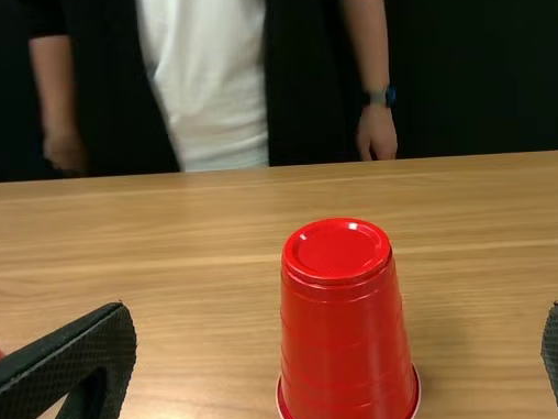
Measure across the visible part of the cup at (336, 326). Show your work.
True span ≈ 6.9 cm
Opposite edges: (282, 326), (403, 326)
Span in the image = 403 - 282 = 121 px
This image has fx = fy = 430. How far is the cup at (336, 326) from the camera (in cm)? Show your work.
Depth = focal length × true span / span in the image = 430 × 6.9 / 121 = 24.5 cm
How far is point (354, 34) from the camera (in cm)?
66.2
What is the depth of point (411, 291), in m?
0.37
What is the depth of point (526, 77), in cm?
83.6
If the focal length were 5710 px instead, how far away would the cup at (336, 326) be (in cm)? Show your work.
Depth = focal length × true span / span in the image = 5710 × 6.9 / 121 = 325.6 cm
